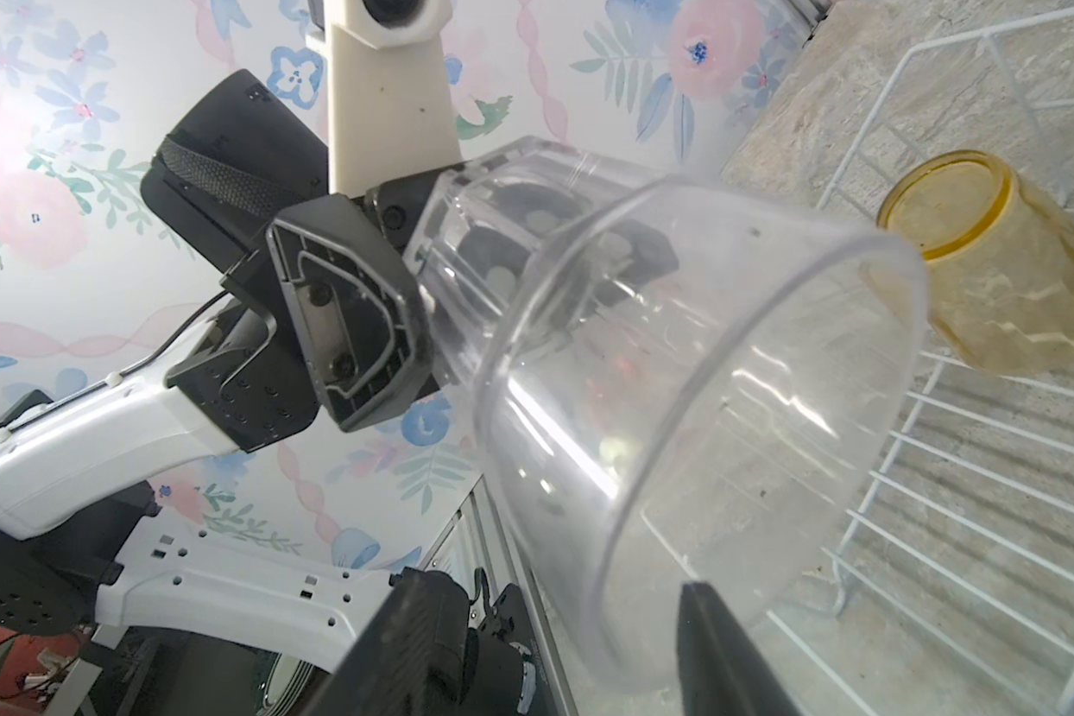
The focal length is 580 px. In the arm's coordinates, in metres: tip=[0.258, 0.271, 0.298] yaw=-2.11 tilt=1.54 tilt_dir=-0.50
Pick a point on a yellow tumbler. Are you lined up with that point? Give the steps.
Yellow tumbler: pixel (1005, 266)
Where the gripper would land if lowered vertically: below the image
Gap right in the image ~ 0.115 m
Gap up in the image ~ 0.178 m
Image right, in the arm's axes = (cos(yaw), sin(yaw)) = (cos(-2.11), sin(-2.11)) = (-0.513, -0.858)
Image up, in the arm's axes = (-sin(yaw), cos(yaw)) = (0.858, -0.513)
Move = gap right * image right + gap up * image up = 0.115 * (-0.513, -0.858) + 0.178 * (0.858, -0.513) = (0.094, -0.190) m
Goal = tip + move = (0.258, 0.271) + (0.094, -0.190) = (0.352, 0.081) m
Length of the move = sqrt(0.094**2 + (-0.190)**2) = 0.212 m
Lined up (within 0.02 m)? 0.212 >= 0.02, so no
